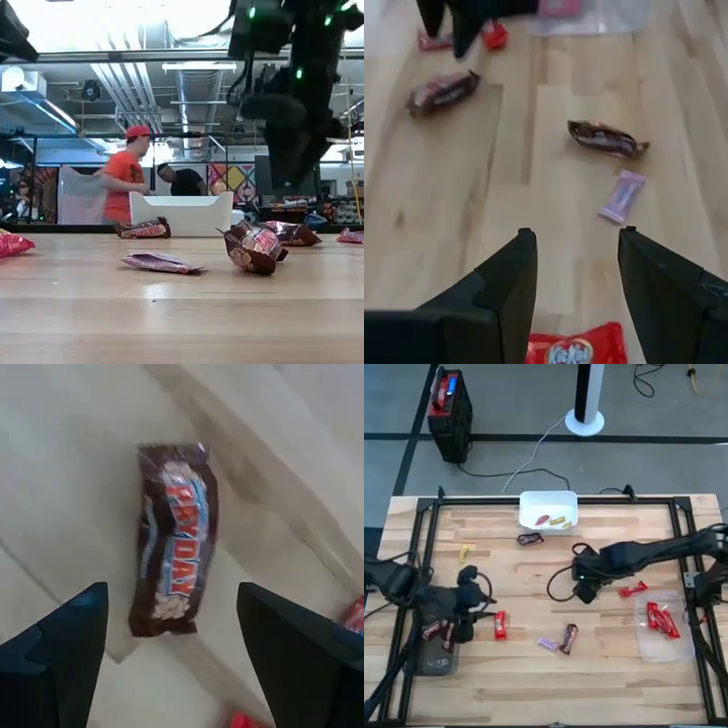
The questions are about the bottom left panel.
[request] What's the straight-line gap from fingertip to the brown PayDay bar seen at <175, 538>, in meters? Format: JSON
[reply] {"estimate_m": 0.050}
